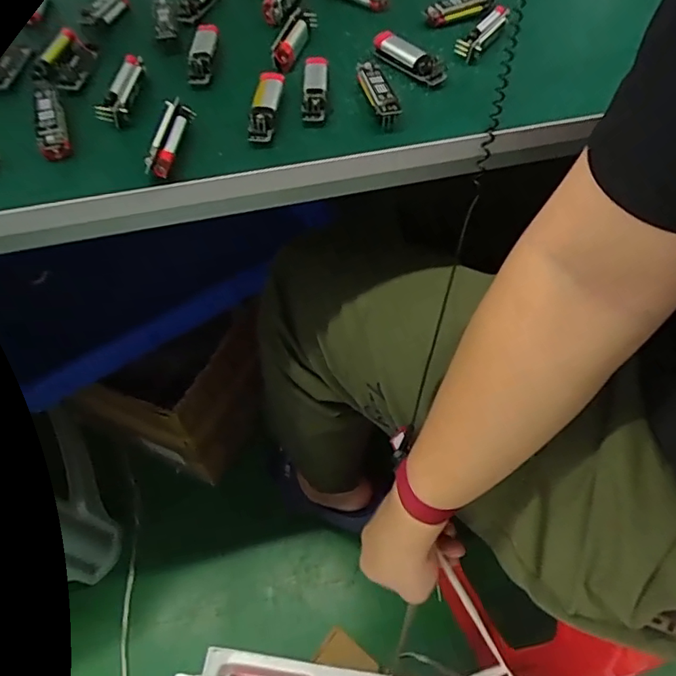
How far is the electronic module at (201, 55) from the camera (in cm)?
38.6
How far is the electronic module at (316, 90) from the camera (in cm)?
36.4
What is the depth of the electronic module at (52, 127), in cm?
34.1
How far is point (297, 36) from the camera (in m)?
0.40
